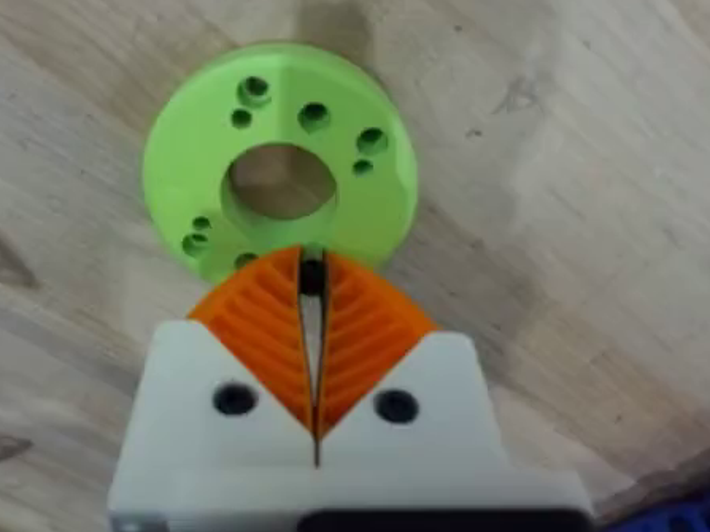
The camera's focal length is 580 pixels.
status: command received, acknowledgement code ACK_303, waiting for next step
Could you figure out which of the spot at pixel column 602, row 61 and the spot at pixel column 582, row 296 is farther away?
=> the spot at pixel column 582, row 296
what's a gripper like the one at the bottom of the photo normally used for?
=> it's used for grabbing and holding things.
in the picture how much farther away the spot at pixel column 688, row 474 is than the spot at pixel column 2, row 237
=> ~99 millimetres
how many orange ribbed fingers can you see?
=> there are two orange ribbed fingers.
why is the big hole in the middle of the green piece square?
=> it's not square, it's round
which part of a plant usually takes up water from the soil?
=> the roots
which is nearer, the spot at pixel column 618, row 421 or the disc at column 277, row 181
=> the disc at column 277, row 181
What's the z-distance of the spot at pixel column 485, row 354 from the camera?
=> ~254 millimetres
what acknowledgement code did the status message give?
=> ACK_303
